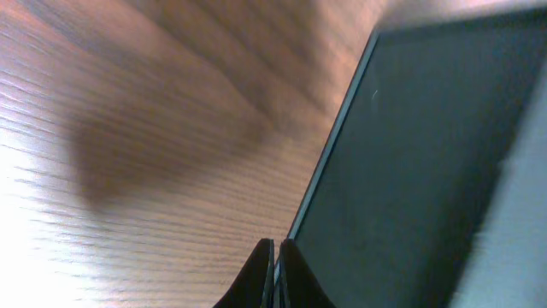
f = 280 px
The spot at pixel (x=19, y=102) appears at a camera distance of 8.3 centimeters.
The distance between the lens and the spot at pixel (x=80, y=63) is 8.9 centimeters.
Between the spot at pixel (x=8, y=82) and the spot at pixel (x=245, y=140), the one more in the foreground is the spot at pixel (x=8, y=82).
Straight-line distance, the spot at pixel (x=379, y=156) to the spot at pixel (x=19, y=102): 13.6 centimeters.
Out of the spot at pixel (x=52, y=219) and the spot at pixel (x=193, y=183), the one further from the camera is the spot at pixel (x=193, y=183).
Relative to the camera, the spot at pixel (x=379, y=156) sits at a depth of 13.1 centimeters.
